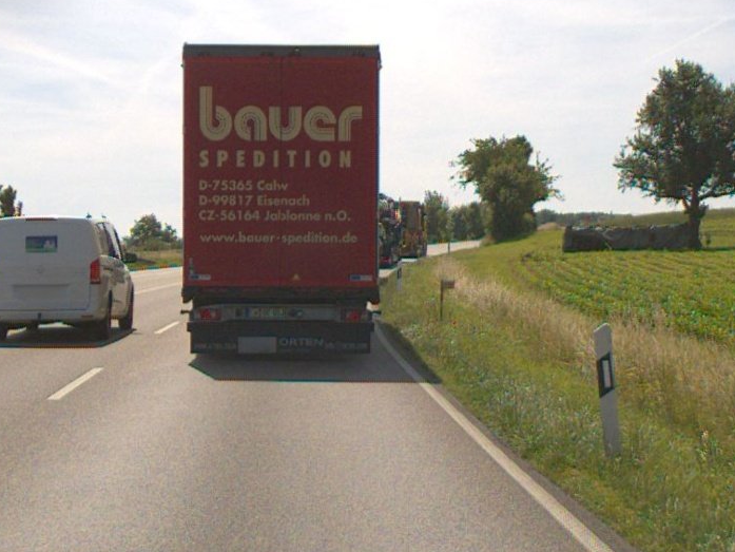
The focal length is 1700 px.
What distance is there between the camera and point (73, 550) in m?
8.54

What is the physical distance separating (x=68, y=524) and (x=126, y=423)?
509cm

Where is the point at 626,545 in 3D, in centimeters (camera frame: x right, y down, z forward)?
(133, 132, 886)

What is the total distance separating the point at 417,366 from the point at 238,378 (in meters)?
2.98

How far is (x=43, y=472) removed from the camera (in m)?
11.4

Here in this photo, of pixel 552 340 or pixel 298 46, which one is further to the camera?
pixel 552 340

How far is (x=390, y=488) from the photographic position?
35.7 ft

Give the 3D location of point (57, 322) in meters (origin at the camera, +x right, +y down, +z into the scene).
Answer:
(-4.50, 0.64, 24.55)

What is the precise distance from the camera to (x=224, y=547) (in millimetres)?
8637

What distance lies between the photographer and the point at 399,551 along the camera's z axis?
8.65 metres

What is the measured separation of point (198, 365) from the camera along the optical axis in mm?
21045

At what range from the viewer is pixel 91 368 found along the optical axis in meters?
20.8

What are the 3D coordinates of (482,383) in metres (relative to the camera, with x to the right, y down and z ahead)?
(1.17, 1.04, 17.50)

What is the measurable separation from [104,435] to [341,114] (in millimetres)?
8794

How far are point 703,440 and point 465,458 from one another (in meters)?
1.77

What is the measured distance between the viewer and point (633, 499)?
1030cm

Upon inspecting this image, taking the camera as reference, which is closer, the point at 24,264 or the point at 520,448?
the point at 520,448

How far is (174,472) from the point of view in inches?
440

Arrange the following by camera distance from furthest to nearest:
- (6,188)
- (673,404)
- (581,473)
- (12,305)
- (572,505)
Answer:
(6,188)
(12,305)
(673,404)
(581,473)
(572,505)

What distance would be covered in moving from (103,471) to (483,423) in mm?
4343

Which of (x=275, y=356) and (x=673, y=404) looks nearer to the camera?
(x=673, y=404)

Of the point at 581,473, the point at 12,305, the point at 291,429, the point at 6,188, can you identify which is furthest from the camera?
the point at 6,188

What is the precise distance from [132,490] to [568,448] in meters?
3.38
